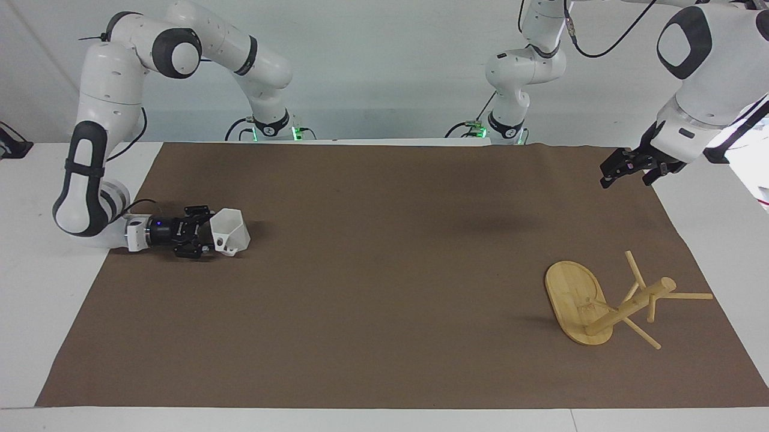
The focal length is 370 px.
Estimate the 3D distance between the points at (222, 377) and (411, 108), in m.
1.500
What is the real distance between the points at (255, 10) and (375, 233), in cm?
108.6
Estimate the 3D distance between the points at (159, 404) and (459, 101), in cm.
168.9
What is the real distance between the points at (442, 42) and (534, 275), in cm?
112.5
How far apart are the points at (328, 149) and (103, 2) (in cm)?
109.8
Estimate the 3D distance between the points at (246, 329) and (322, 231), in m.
0.317
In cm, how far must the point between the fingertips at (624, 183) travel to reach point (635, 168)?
8.3
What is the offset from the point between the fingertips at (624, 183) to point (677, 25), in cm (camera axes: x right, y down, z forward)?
-5.1, -21.8, -20.1
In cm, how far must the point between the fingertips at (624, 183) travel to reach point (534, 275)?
32.3
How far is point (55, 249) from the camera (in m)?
0.984
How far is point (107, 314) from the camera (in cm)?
88.5
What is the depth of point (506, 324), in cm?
89.4
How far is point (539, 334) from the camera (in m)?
0.879
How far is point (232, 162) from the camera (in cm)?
118.5
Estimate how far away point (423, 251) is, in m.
1.009
